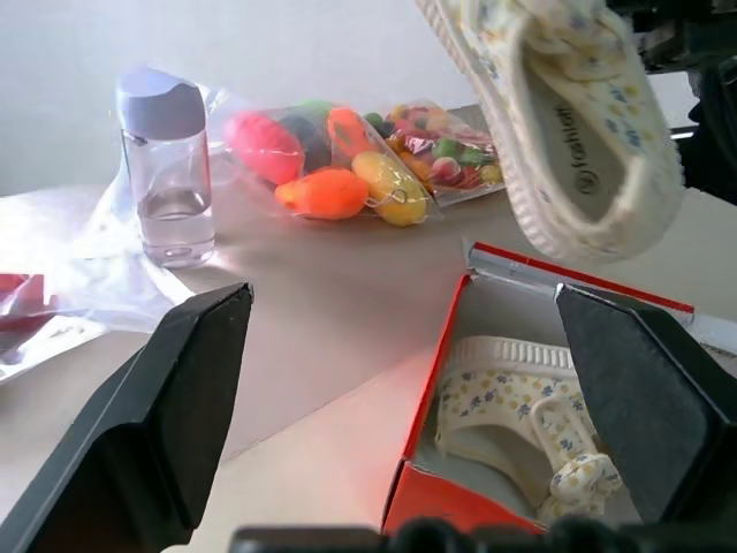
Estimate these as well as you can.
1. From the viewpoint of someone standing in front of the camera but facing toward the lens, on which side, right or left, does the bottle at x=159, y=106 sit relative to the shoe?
right
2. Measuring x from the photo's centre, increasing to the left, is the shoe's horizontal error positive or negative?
negative
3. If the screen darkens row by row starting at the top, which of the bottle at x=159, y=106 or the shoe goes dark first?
the bottle
